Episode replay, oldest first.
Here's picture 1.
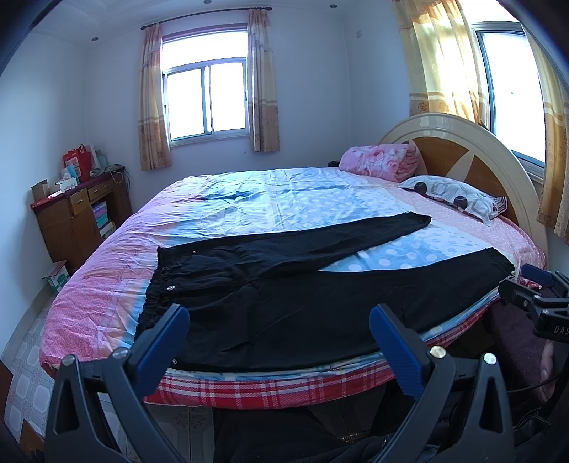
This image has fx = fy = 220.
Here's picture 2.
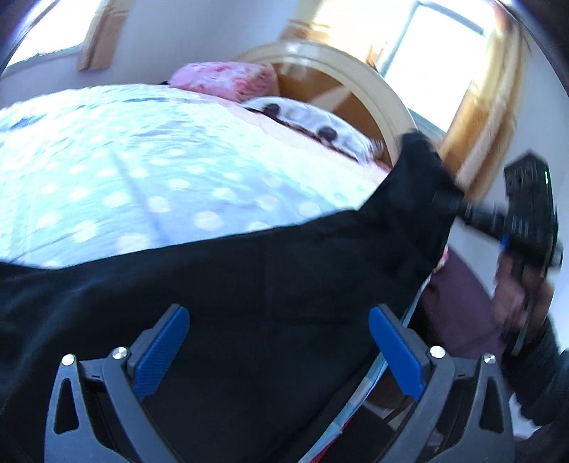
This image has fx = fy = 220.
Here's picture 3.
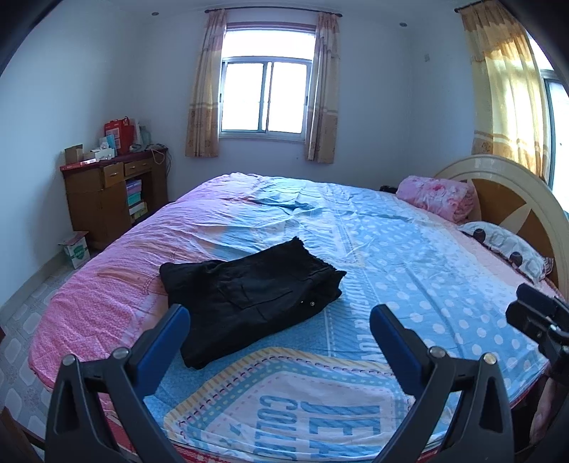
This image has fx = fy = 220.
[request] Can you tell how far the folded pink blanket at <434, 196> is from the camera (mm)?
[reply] approx. 1131 mm
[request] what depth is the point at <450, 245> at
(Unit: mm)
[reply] approx. 696 mm
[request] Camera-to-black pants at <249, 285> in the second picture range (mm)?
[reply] approx. 171 mm
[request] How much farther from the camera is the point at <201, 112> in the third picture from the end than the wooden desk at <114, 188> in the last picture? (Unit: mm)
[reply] 733 mm
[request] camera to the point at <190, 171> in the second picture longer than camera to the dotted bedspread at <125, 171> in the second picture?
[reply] yep
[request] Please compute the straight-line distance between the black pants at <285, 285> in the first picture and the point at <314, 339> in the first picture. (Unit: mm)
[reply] approx. 134 mm
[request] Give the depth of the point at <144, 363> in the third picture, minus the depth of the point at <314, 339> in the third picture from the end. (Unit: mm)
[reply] -260 mm
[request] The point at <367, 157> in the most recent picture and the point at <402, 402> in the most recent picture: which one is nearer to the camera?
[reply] the point at <402, 402> in the most recent picture
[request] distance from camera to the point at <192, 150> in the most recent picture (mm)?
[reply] approx. 2087 mm
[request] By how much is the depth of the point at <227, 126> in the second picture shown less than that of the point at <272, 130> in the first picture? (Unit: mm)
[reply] 1651 mm
